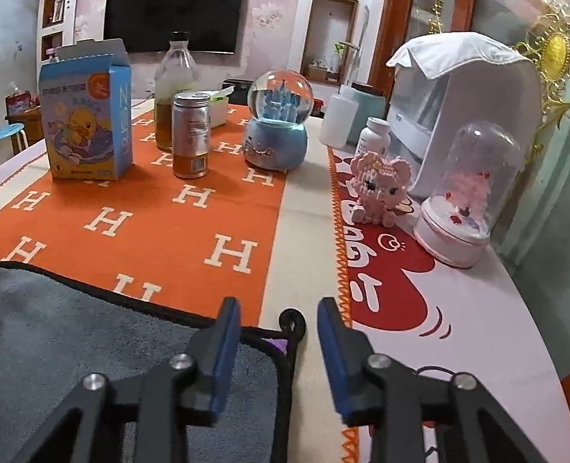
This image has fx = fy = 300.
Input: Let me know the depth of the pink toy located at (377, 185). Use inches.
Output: 13.8 in, roughly.
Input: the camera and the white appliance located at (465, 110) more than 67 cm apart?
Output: no
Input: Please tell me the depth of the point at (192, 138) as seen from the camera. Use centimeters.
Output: That's 36.0 cm.
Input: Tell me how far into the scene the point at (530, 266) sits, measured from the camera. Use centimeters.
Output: Approximately 43.4 cm.
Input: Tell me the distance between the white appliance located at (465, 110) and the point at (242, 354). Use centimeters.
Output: About 41.7 cm, straight-line.
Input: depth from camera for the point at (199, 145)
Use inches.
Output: Roughly 14.6 in.
